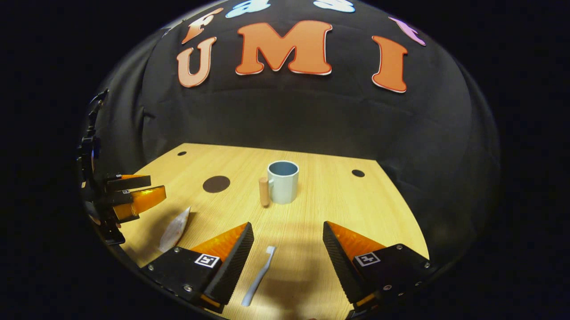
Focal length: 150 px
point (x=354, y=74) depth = 15.4 inches
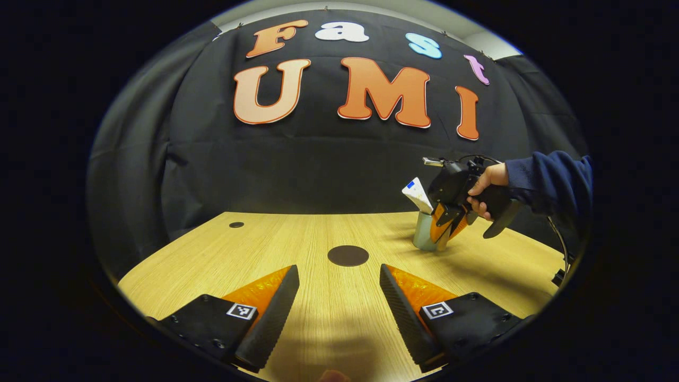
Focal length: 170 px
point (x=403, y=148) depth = 24.3 inches
